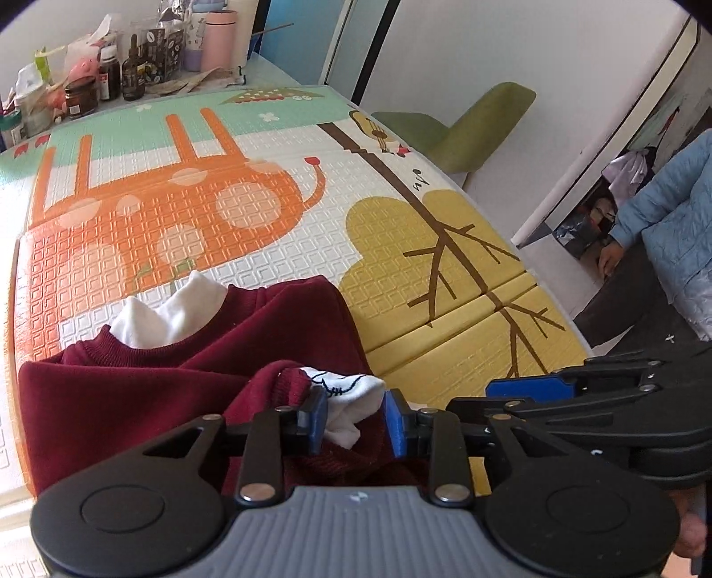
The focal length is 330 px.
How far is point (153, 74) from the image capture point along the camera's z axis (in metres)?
0.448

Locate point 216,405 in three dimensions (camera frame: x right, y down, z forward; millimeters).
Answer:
(-79, 51, 170)

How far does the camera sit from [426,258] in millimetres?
363

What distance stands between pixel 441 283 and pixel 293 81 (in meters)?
0.612

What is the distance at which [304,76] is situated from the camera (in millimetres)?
1776

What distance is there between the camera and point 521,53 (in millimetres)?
1009

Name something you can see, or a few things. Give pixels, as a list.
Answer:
- light blue jacket [668,231]

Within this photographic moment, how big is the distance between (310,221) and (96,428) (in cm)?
28.1

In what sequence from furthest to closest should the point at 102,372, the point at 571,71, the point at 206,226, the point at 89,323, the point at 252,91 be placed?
the point at 571,71 > the point at 252,91 > the point at 206,226 > the point at 89,323 > the point at 102,372

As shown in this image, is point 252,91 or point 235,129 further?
point 252,91

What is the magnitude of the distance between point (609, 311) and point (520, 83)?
3.563 ft

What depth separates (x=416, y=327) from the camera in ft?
1.014

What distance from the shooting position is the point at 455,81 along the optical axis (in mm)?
1295

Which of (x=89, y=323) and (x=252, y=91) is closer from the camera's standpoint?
(x=89, y=323)

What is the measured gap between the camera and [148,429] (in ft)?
0.498

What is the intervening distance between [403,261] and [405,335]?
91mm

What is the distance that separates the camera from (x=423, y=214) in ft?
1.348

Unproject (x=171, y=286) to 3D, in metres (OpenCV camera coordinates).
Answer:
(-0.159, -0.023, 0.254)
